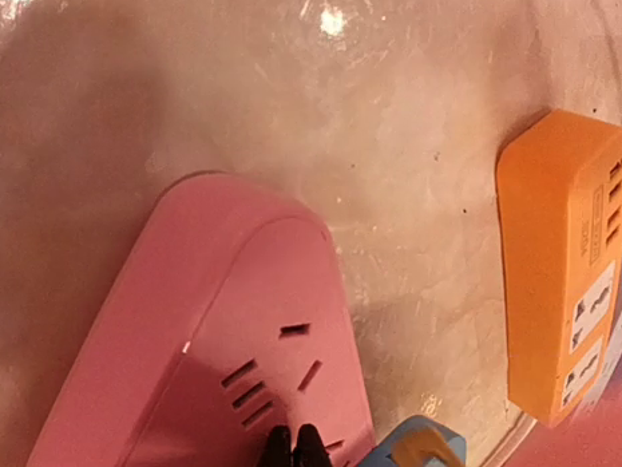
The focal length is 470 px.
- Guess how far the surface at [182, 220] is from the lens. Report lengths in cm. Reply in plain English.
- Seen from the camera, the surface at [182, 220] lies at a depth of 8.7 cm.
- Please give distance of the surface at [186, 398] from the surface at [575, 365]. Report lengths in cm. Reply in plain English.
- A string stretched from the surface at [186, 398] to the surface at [575, 365] would measure 19.1 cm.
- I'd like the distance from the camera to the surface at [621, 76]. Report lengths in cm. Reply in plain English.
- Seen from the camera, the surface at [621, 76] lies at a depth of 19.7 cm.
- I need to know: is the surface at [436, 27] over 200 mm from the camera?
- No.
